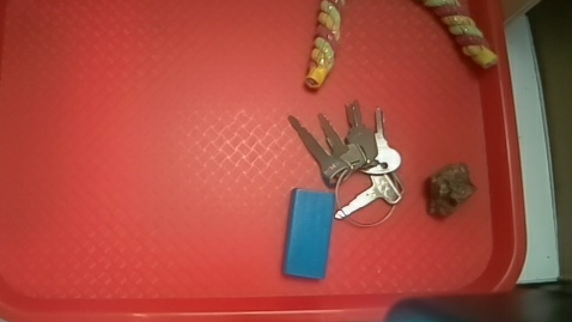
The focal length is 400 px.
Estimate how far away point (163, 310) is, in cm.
28.4
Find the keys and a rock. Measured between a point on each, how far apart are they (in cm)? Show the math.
Keys: pixel (354, 158), depth ≈ 29.6 cm
Rock: pixel (450, 189), depth ≈ 28.6 cm
Offset in the image plane ≈ 7.3 cm
Depth offset = 29.6 − 28.6 = 1.0 cm
Distance = √(offset in the image plane² + depth offset²) = √(7.3² + 1.0²) = 7.4 cm
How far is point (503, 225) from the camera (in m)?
0.293
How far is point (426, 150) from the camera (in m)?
0.304
